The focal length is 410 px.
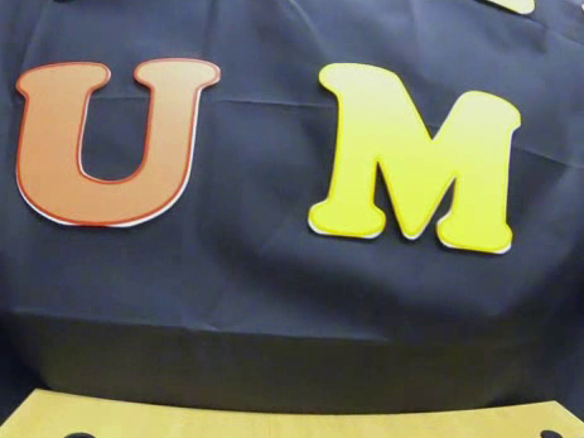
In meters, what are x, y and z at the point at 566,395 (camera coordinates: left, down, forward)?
(-0.671, 0.409, 0.704)

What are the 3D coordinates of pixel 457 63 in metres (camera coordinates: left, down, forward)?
(-0.262, -0.290, 0.562)

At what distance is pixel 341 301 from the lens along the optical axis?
1.809ft

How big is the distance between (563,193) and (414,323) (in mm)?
392

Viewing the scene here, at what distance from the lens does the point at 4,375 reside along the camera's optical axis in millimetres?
519

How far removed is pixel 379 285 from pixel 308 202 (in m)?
0.165

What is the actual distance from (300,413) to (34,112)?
0.687m

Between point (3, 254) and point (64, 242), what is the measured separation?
0.354 ft

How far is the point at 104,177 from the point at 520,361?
0.798 meters

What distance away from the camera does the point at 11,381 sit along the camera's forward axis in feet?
1.717

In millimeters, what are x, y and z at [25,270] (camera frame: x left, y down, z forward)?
(387, 68, 495)

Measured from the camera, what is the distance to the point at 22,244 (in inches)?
19.55

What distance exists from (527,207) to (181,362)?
2.064ft

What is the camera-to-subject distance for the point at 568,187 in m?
0.613

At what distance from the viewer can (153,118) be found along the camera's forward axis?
0.515 meters

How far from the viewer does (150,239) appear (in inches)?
20.62

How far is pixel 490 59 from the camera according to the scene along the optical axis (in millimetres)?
573

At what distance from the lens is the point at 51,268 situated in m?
0.503
